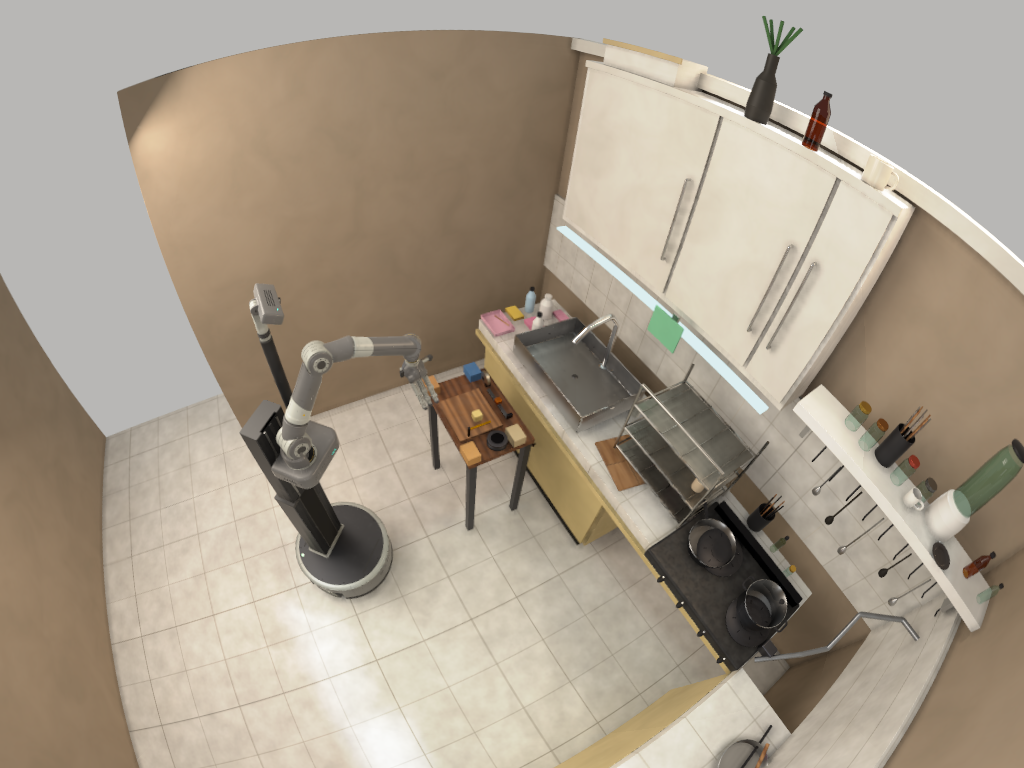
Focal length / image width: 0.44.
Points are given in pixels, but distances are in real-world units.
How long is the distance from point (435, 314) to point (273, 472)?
196.2 cm

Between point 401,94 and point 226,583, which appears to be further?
point 226,583

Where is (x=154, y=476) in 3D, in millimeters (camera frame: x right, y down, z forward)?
(-2902, 751, 2804)

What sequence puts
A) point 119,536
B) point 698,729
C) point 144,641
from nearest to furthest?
point 698,729
point 144,641
point 119,536

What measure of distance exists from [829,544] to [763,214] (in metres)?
1.721

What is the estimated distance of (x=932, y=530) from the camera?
1.116 meters

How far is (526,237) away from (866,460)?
271.7 centimetres

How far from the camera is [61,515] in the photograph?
1.896 m

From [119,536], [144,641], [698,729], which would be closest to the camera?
[698,729]

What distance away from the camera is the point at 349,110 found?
6.580ft

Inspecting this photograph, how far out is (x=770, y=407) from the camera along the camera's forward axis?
2082 mm

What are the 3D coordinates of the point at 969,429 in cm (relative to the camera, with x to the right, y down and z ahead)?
(183.0, 18.2, 113.1)

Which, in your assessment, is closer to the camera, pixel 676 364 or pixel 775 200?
pixel 775 200

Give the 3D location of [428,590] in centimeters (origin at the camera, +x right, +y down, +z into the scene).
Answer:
(-52.5, 129.8, 260.0)

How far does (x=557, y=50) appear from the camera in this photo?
228.2 centimetres

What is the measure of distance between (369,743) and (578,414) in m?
2.249

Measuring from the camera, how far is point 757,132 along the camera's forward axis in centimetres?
140.0

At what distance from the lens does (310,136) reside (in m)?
1.996

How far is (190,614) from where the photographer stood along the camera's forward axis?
85.88 inches

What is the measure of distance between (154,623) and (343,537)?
1.611 metres

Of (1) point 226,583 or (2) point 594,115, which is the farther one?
(1) point 226,583

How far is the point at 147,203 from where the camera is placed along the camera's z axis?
1.696 metres

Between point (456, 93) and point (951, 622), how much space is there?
3596mm
